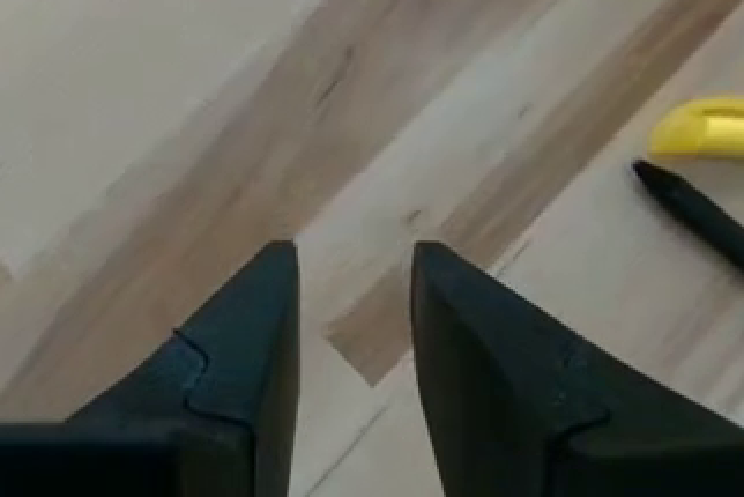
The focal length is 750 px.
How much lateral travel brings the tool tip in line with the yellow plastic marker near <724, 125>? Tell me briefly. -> Roughly 11.0 cm to the right for the yellow plastic marker near <724, 125>.
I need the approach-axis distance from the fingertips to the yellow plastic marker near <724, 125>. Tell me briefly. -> Close to 10.4 cm.
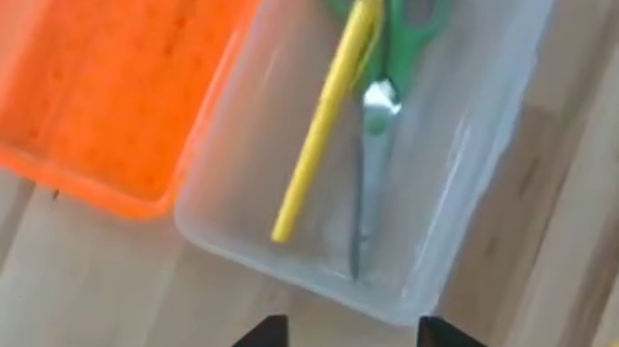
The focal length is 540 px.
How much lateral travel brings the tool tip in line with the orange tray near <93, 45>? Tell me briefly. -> Roughly 13.0 cm to the left for the orange tray near <93, 45>.
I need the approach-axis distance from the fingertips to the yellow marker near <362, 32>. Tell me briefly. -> Close to 19.5 cm.
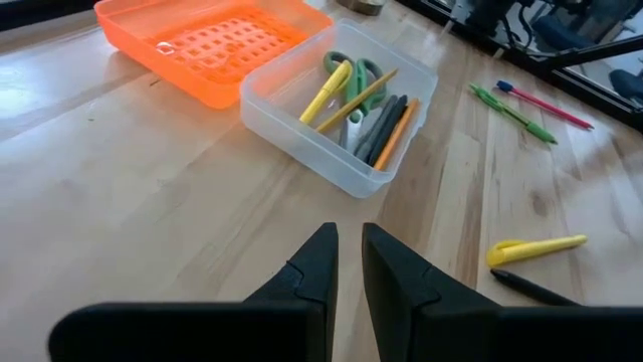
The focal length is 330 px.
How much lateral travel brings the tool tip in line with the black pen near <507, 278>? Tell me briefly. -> Roughly 13.1 cm to the right for the black pen near <507, 278>.
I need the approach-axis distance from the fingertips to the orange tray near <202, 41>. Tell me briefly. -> Close to 24.8 cm.
